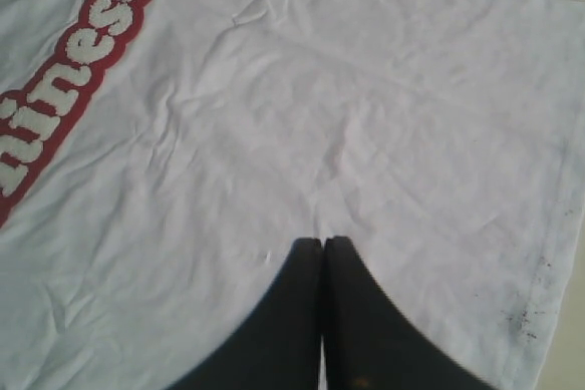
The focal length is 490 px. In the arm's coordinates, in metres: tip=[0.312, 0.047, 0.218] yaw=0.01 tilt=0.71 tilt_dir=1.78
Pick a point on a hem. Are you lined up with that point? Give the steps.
Hem: pixel (576, 165)
Spot straight below the gripper: (372, 297)
Gap right in the picture ~ 0.149 m
Gap up in the picture ~ 0.093 m
Picture right, in the arm's axes = (cos(yaw), sin(yaw)) = (cos(0.01), sin(0.01)) = (1.000, 0.010)
Picture up, in the arm's axes = (-sin(yaw), cos(yaw)) = (-0.010, 1.000)
Move = gap right * picture right + gap up * picture up = 0.149 * (1.000, 0.010) + 0.093 * (-0.010, 1.000) = (0.148, 0.094) m
New position = tip + move = (0.312, 0.047) + (0.148, 0.094) = (0.460, 0.141) m
Distance to move = sqrt(0.148**2 + 0.094**2) = 0.175 m
Lined up (within 0.02 m)? 0.175 >= 0.02, so no
